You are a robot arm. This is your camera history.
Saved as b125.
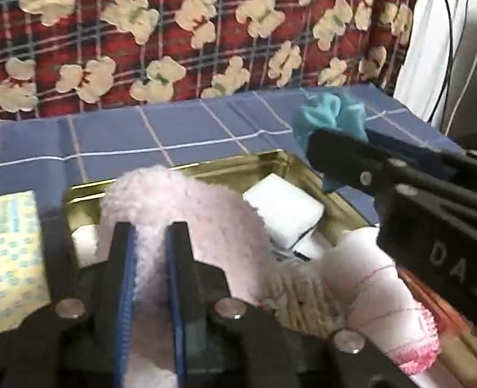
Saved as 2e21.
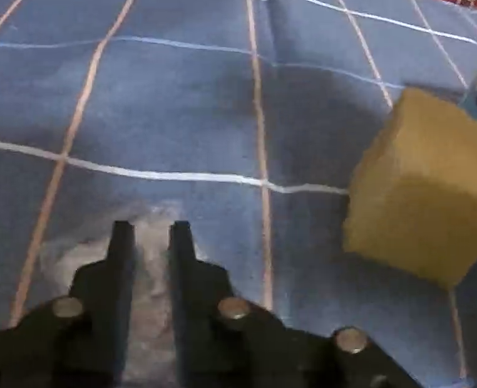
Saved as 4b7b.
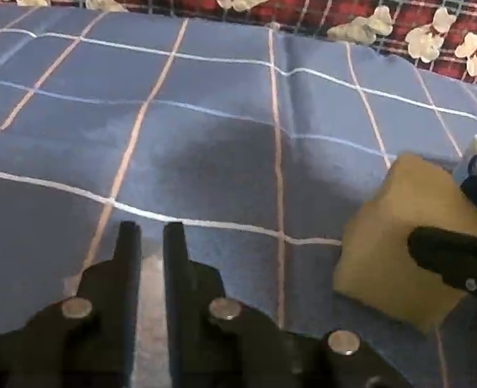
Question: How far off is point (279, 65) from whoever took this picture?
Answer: Point (279, 65) has a depth from the camera of 330 millimetres.

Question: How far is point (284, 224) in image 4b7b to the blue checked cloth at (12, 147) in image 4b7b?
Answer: As the crow flies, point (284, 224) in image 4b7b to the blue checked cloth at (12, 147) in image 4b7b is 162 millimetres.

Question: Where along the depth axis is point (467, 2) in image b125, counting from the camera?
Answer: The photo places point (467, 2) in image b125 at a depth of 705 millimetres.

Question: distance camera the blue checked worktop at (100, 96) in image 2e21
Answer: The camera sees the blue checked worktop at (100, 96) in image 2e21 at a depth of 178 millimetres.

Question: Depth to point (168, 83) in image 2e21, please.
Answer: Point (168, 83) in image 2e21 lies at roughly 191 millimetres from the camera.

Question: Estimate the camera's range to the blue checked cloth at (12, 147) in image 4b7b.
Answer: The camera is separated from the blue checked cloth at (12, 147) in image 4b7b by 197 millimetres.

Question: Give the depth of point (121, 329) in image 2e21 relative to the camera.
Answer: Along the camera's viewing axis, point (121, 329) in image 2e21 is 80 millimetres out.

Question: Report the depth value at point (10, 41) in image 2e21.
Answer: In camera coordinates, point (10, 41) in image 2e21 has a depth of 198 millimetres.

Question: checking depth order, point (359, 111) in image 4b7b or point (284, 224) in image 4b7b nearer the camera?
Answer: The nearer to the camera, of point (359, 111) in image 4b7b and point (284, 224) in image 4b7b, is point (284, 224) in image 4b7b.

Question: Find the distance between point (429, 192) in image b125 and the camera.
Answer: The z-distance from the camera to point (429, 192) in image b125 is 101 millimetres.

